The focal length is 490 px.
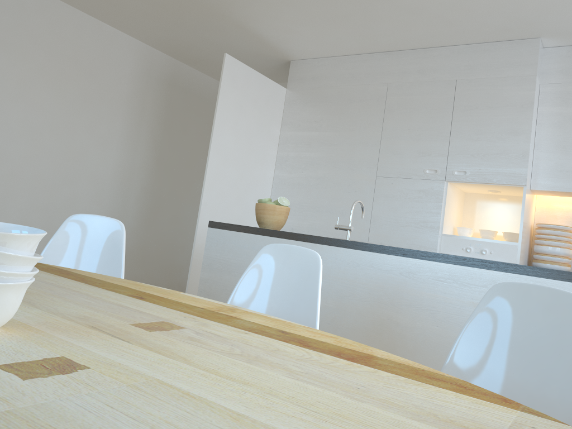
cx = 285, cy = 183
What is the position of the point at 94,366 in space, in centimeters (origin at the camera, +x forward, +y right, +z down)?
(65, -25, 24)

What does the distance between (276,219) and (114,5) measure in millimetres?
2771

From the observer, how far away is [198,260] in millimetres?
4137

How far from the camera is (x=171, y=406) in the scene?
55 cm

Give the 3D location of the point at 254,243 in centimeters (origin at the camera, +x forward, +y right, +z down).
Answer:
(272, -17, 33)

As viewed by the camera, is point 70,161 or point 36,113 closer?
point 36,113

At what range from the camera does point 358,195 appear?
14.5 feet

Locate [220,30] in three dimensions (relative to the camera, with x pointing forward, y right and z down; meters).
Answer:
(4.56, -0.60, -1.41)

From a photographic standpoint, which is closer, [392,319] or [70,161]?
[392,319]

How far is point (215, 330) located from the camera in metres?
0.98

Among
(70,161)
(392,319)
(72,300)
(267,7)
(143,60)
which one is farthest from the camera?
(143,60)

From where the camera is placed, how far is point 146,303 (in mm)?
1175

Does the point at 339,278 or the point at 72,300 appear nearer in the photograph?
the point at 72,300

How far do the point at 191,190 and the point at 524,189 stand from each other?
12.0ft

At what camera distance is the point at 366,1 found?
3.63 m

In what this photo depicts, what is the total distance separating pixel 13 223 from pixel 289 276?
338 centimetres

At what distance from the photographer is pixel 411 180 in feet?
13.7

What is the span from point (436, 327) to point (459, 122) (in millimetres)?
2337

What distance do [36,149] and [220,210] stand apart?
1693 millimetres

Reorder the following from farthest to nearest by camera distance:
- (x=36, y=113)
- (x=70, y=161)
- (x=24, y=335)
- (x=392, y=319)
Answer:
(x=70, y=161)
(x=36, y=113)
(x=392, y=319)
(x=24, y=335)

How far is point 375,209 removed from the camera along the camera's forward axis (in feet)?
14.1

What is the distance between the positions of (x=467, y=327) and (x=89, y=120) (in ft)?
13.9

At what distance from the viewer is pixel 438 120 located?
413 cm
